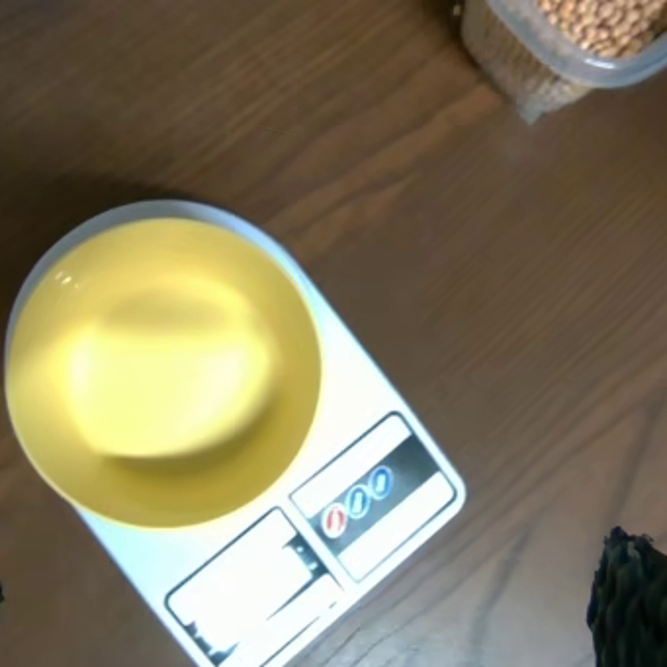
A grasp on the pale yellow bowl requires a jaw opening of about 12.0 cm.
The depth of the white scale is 29.5 cm.
In this image, the depth of the pale yellow bowl is roughly 28.4 cm.
The distance of the white scale near (247, 579) from the pale yellow bowl near (165, 355) is about 11.1 cm.
